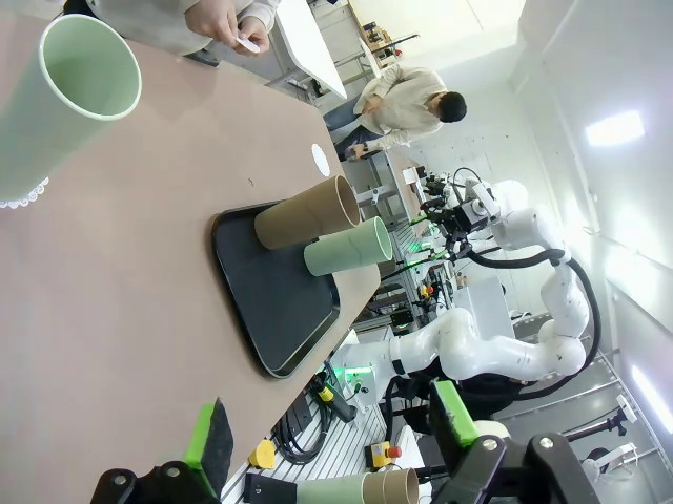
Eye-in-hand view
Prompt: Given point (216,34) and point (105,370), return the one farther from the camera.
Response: point (216,34)

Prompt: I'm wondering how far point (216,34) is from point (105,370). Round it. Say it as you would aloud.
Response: fifty-one centimetres

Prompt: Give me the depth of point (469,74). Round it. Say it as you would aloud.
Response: three hundred ninety-nine centimetres

